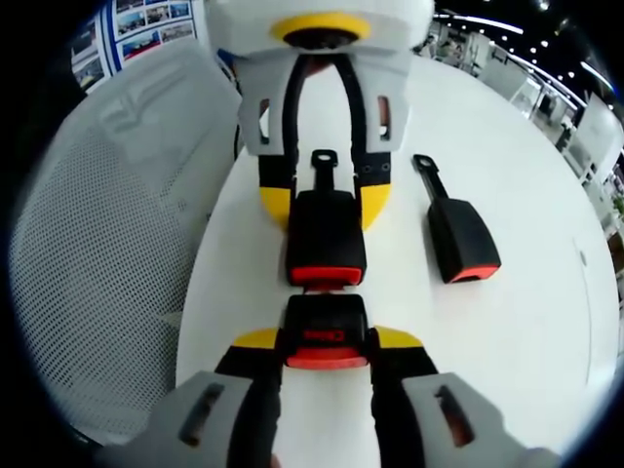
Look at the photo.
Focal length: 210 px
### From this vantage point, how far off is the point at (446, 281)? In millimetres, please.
The point at (446, 281) sits about 134 mm away.

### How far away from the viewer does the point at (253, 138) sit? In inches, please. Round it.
The point at (253, 138) sits about 4 in away.

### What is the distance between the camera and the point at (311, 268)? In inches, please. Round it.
5 in.

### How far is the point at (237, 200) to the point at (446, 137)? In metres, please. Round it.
It's about 0.31 m.

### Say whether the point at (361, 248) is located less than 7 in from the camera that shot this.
Yes

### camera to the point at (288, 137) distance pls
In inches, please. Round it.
Around 4 in.

